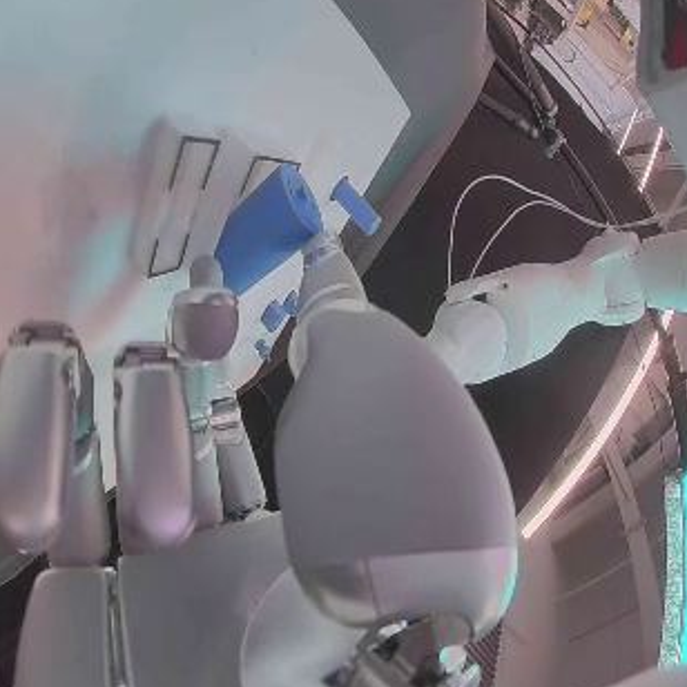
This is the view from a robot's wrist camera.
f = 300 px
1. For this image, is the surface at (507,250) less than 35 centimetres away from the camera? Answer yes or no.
No
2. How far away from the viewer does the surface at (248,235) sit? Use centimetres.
12.7 centimetres
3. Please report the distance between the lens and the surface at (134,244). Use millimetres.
103 millimetres
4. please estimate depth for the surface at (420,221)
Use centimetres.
70.6 centimetres
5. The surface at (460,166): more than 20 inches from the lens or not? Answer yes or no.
Yes
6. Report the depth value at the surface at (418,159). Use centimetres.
44.4 centimetres
